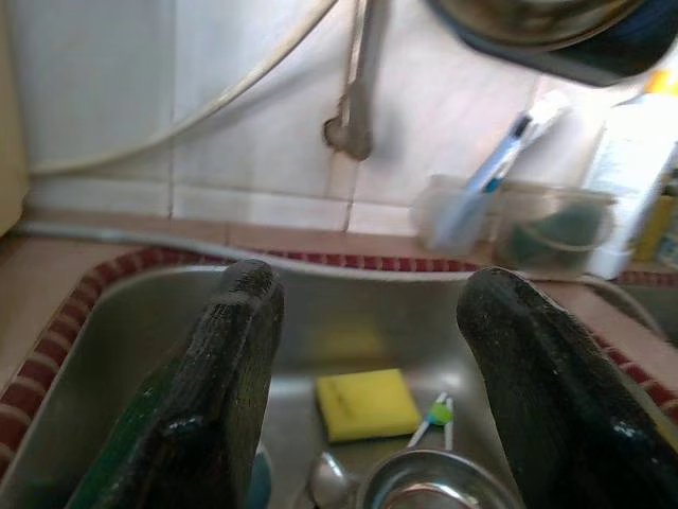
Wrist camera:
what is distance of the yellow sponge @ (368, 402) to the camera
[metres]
The camera is 0.431 metres from the yellow sponge @ (368, 402).

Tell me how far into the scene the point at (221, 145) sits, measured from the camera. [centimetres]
The point at (221, 145) sits about 42.0 centimetres away.

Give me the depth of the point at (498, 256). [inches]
I'd say 18.4 inches.

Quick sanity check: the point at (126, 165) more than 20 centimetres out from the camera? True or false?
True.

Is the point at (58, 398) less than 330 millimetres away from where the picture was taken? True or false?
True.

